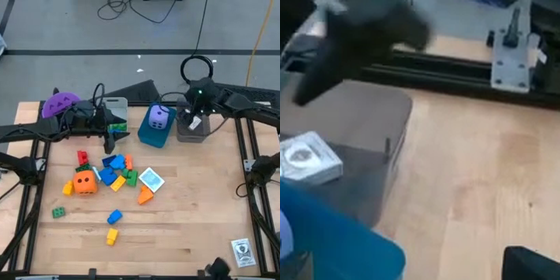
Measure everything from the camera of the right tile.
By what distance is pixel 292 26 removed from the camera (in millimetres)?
370

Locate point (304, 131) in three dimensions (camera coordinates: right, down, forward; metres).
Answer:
(-0.139, -0.010, 0.518)

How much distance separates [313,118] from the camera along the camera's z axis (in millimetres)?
529

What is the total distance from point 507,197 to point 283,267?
40.4 cm

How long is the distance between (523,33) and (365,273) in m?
0.48

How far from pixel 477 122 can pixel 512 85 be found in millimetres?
79

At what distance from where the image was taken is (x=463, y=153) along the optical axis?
20.61 inches

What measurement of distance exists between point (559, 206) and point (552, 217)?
1.8 centimetres

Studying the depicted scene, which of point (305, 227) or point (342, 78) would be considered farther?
point (305, 227)

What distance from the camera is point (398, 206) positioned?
44.5 cm

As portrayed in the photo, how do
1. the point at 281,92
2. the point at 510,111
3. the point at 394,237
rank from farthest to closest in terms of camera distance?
the point at 510,111 > the point at 281,92 > the point at 394,237

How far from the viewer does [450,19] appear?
2.96 meters

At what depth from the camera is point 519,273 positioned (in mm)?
97

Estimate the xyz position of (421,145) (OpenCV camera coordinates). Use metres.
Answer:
(0.000, 0.007, 0.528)

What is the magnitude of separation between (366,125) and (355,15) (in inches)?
10.02

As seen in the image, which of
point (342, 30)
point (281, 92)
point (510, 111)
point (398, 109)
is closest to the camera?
point (342, 30)

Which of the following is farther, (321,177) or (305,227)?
(321,177)

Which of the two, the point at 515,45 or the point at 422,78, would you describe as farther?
the point at 515,45

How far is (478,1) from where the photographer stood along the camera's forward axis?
3247mm

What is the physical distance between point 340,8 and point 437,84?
34.6 cm

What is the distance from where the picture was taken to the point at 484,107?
60.4 cm

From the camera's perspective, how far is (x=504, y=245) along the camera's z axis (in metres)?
0.42

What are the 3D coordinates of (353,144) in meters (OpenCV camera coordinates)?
(-0.079, 0.005, 0.513)
